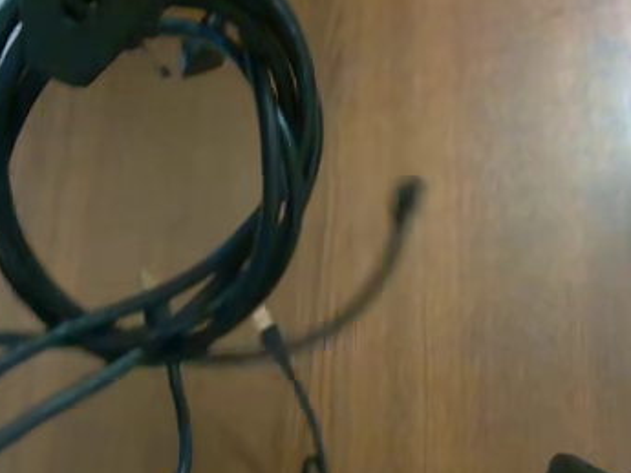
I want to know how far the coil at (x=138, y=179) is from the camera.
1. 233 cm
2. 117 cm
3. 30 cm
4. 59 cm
4

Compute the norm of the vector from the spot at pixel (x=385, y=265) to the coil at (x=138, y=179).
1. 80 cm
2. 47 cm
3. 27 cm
3

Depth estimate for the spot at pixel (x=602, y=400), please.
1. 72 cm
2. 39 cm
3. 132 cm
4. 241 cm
2

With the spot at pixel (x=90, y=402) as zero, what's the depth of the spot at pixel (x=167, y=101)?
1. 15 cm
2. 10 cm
2

